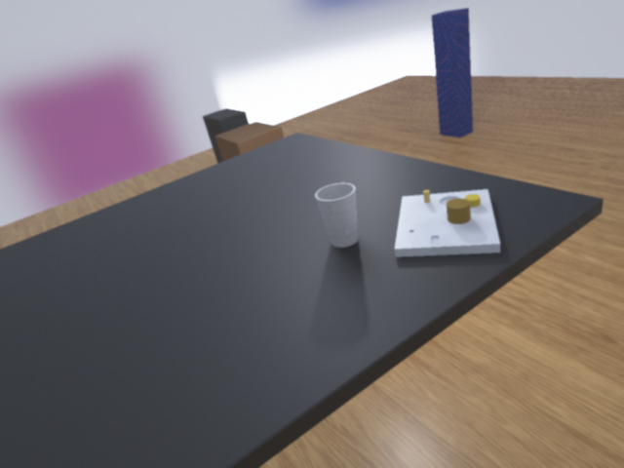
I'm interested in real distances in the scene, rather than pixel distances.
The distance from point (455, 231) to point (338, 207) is 7.5 in.
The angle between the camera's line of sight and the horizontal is 28 deg.
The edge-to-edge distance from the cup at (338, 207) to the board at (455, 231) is 2.7 in.
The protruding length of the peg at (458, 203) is 1.1 in.
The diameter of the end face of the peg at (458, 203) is 1.5 in.
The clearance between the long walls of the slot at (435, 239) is 0.5 in.
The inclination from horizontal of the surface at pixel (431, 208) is 0 deg.
